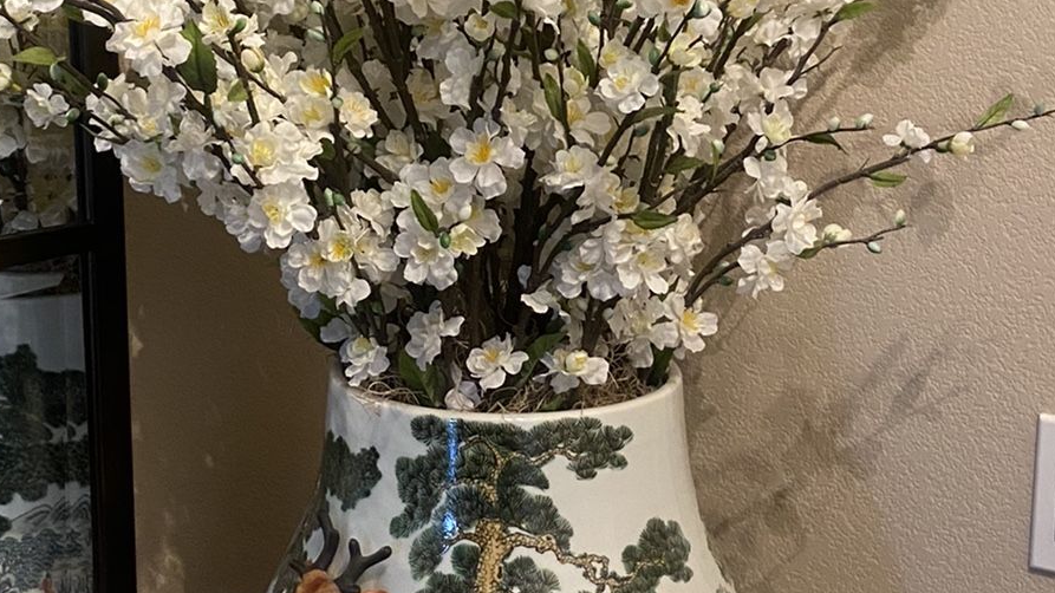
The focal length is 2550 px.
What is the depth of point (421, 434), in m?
1.571
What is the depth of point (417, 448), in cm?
157.3
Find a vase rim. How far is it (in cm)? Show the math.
Location: (529, 418)
Edge pixels: (330, 386), (679, 399)
Size in pixels = √((679 − 330)² + (399 − 386)²) = 349 px
True size ≈ 21.9 cm
Depth = focal length × true size / size in pixels = 2550 × 21.9 / 349 = 160.0 cm
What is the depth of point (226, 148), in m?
1.473
